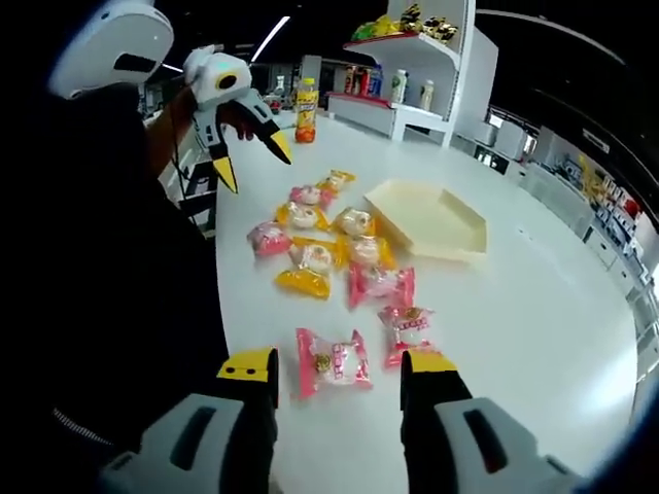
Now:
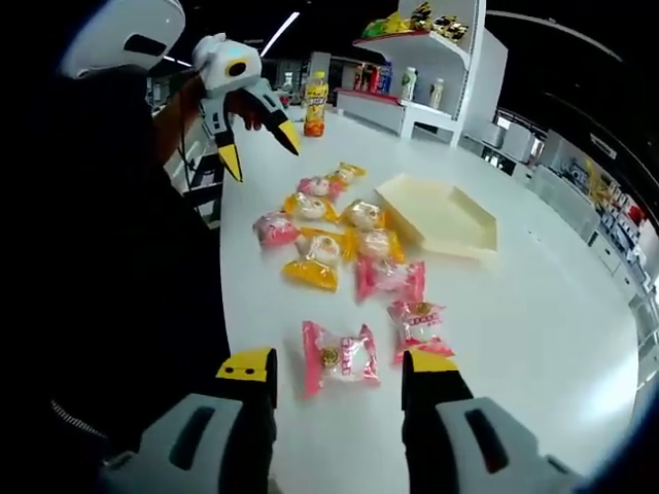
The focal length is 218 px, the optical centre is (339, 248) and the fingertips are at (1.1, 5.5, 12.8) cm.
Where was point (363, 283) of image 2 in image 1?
[355, 290]
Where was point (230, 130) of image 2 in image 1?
[223, 142]
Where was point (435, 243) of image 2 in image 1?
[423, 247]
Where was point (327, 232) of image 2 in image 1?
[319, 240]
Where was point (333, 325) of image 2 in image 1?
[325, 332]
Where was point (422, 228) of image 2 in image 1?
[411, 234]
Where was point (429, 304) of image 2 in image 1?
[419, 308]
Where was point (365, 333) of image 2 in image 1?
[356, 338]
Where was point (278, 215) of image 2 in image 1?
[271, 225]
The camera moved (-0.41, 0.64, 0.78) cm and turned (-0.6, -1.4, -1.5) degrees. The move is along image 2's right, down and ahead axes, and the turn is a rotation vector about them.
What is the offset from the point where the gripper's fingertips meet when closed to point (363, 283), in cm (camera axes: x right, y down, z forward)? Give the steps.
In image 1: (355, 290)
Lens distortion: small
Corrected for the turn = (355, 290) rotated by (0.6, 1.4, 1.5) degrees = (359, 288)
Parallax in y = 288 - 283 = 5 px, too small to triangulate
Depth by eye: about 20.3 cm
Right of the camera: about 2.3 cm
Down from the camera: about 3.4 cm
Offset = (right, down, depth) - fingertips = (2.3, 3.4, 20.3) - (1.1, 5.5, 12.8) = (1.2, -2.1, 7.5) cm
Between the fingers? no
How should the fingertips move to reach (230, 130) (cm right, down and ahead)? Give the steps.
In image 1: (223, 142)
Lens distortion: too large to triangulate
Depth by eye: about 21.2 cm
Right of the camera: about -13.4 cm
Down from the camera: about -14.4 cm
Offset = (right, down, depth) - fingertips = (-13.4, -14.4, 21.2) - (1.1, 5.5, 12.8) = (-14.5, -19.9, 8.4) cm
Between the fingers? no
